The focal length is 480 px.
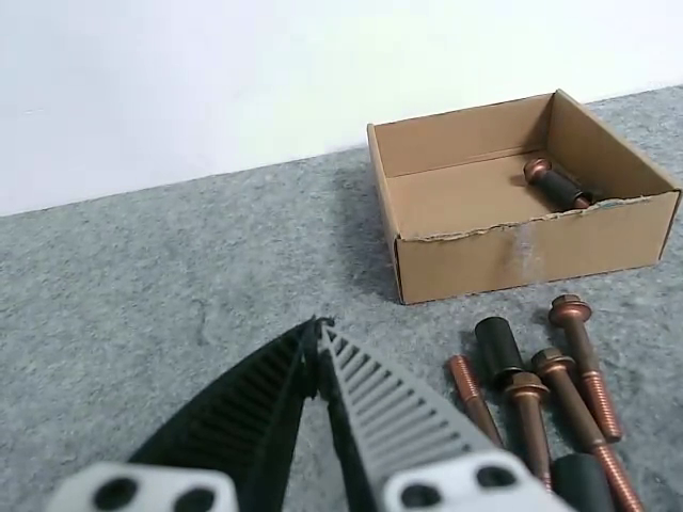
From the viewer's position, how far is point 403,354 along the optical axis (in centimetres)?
25.9

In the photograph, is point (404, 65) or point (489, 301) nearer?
point (489, 301)

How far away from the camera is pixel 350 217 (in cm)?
37.1

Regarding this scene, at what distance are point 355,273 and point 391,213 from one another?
0.204 feet

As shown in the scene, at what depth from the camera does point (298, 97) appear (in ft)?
1.416

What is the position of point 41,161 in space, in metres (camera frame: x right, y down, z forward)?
(-0.279, -0.088, 0.447)

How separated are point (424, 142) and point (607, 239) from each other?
0.543ft

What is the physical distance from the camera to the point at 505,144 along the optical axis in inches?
15.22

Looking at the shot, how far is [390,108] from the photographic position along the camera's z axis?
0.445 meters

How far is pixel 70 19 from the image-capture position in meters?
0.379

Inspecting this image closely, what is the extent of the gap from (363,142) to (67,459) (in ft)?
1.127

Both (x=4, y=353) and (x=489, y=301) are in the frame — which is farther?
(x=4, y=353)

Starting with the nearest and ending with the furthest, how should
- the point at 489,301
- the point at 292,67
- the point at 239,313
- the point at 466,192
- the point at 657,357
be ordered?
the point at 657,357 → the point at 489,301 → the point at 239,313 → the point at 466,192 → the point at 292,67

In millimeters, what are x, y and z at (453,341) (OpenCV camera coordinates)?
(60, 46, 261)

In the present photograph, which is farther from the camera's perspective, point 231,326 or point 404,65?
point 404,65

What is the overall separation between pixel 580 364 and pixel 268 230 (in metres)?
0.235

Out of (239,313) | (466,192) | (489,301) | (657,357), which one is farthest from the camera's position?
(466,192)

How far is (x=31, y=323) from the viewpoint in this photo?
0.333 metres

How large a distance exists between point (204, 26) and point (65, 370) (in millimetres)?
279

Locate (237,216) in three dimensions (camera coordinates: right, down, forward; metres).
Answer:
(-0.087, -0.034, 0.400)

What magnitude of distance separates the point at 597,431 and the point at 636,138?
285mm

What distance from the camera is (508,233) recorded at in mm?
254

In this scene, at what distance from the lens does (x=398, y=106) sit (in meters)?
0.444
